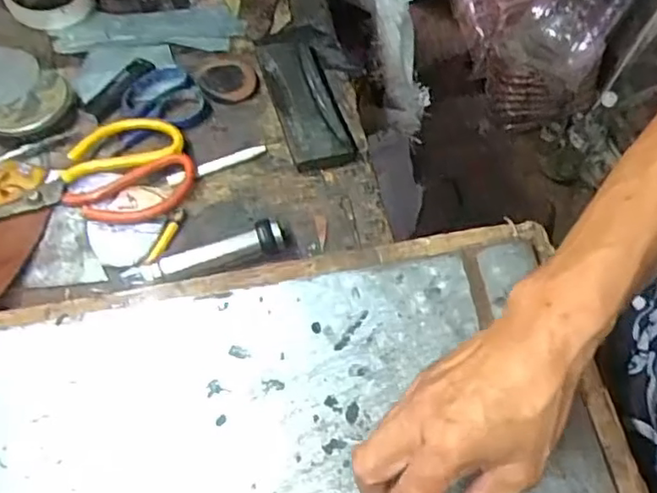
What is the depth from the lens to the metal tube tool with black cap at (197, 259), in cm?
47.8
